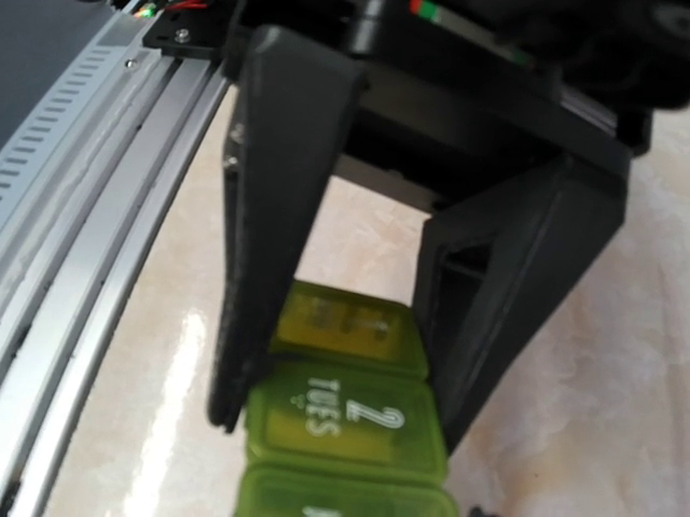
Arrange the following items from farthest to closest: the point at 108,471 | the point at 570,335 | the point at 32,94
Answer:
the point at 32,94, the point at 570,335, the point at 108,471

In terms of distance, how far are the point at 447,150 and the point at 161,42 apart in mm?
340

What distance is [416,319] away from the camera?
0.144 meters

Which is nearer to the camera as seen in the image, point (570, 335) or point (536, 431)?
point (536, 431)

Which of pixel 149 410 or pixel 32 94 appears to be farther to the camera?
pixel 32 94

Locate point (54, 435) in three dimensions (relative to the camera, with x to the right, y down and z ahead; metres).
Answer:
(-0.128, 0.079, 0.224)

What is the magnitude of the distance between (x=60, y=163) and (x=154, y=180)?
0.065m

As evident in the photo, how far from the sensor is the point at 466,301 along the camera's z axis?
0.139m

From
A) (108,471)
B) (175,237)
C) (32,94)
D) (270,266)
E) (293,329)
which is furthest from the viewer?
(32,94)

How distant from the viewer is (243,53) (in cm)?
12.4

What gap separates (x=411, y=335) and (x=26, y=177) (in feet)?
0.949

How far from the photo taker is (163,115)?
35.8 cm

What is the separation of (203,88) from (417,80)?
0.318 metres

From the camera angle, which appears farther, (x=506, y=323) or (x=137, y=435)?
(x=137, y=435)

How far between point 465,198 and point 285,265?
0.069m

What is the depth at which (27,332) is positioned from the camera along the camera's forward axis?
257 mm

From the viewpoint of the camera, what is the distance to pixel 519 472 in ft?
0.750

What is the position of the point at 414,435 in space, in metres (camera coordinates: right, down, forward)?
(0.015, 0.035, 0.104)

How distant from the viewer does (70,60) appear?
1.293ft

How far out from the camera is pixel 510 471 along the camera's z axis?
0.229m

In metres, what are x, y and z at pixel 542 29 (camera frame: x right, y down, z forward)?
(0.029, -0.033, 0.072)

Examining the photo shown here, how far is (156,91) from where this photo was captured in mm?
376
